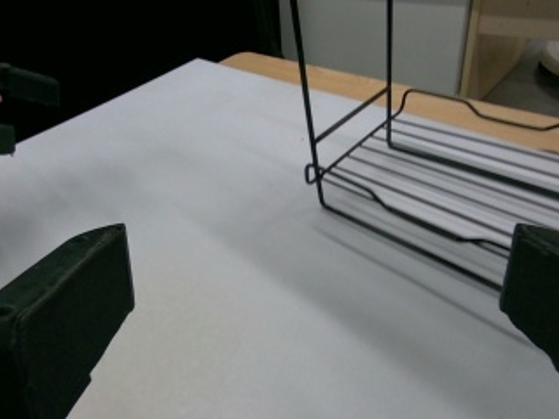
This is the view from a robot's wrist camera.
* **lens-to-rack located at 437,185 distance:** 324 millimeters
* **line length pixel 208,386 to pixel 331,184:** 200 millimeters
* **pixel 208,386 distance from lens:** 226 millimeters
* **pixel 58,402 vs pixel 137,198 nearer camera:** Pixel 58,402
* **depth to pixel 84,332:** 71 millimeters
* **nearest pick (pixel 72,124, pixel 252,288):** Pixel 252,288
